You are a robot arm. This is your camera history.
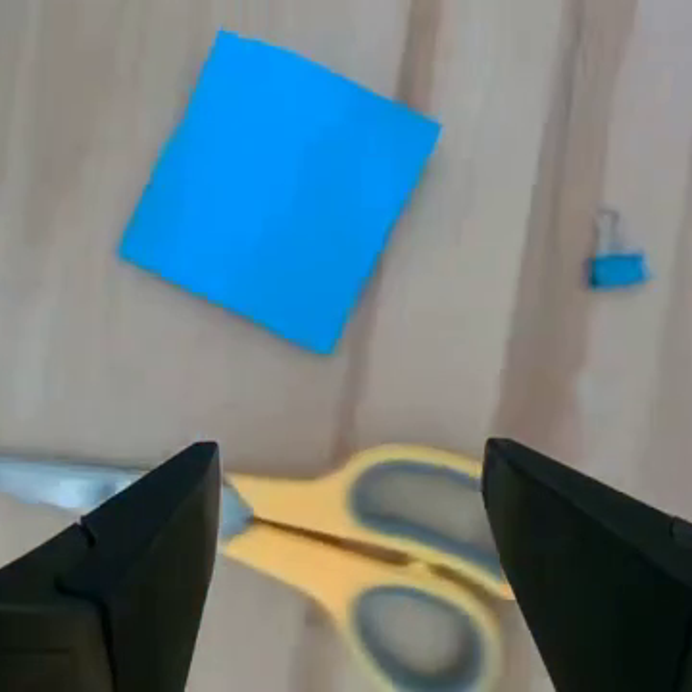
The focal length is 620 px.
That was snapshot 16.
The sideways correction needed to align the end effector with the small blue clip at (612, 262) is 4 inches to the right.
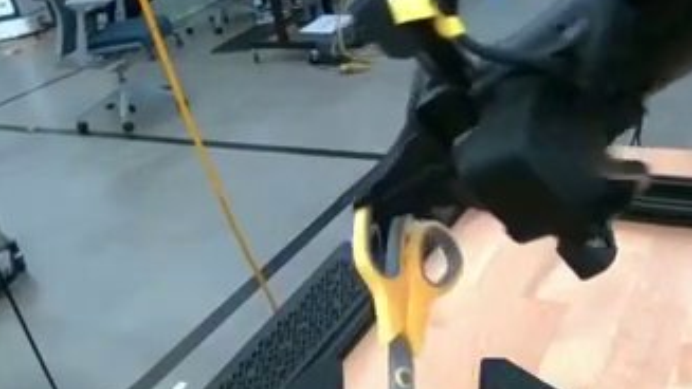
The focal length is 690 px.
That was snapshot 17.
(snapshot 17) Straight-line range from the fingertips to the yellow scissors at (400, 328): 9 inches.
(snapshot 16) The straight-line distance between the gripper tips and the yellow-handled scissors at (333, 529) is 3 inches.
